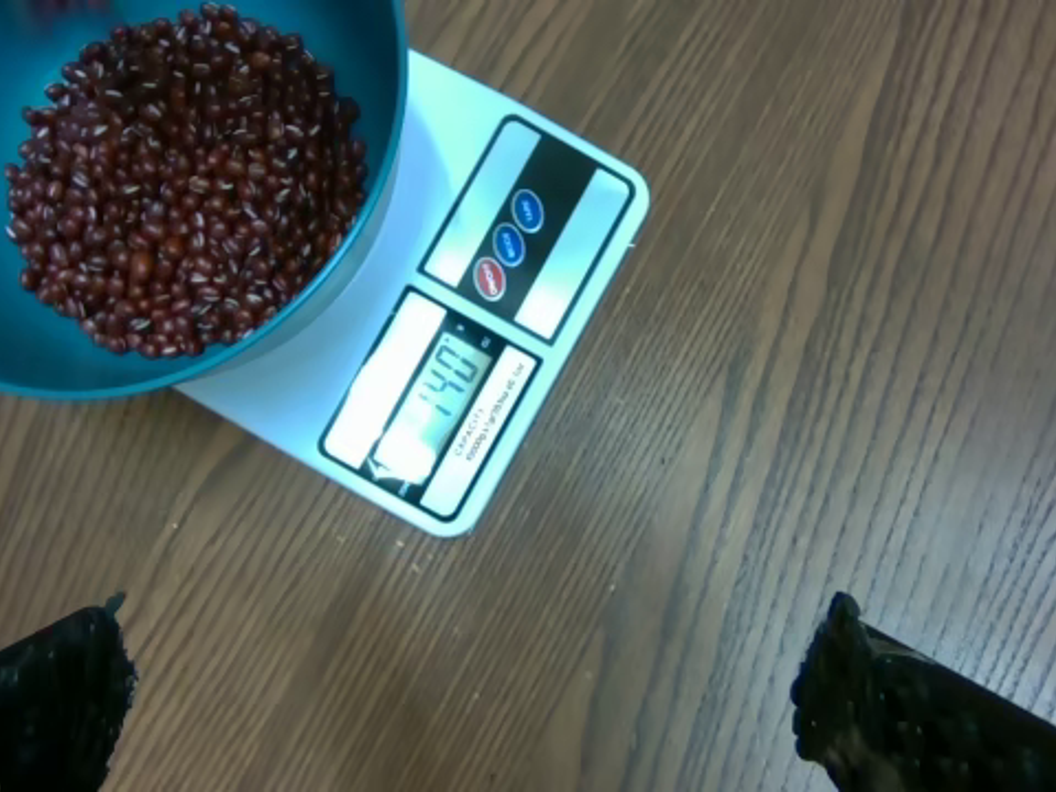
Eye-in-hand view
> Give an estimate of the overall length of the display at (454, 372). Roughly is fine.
5 centimetres.
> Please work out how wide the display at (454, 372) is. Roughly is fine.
2 centimetres.
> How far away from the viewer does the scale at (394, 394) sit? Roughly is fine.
25 centimetres.
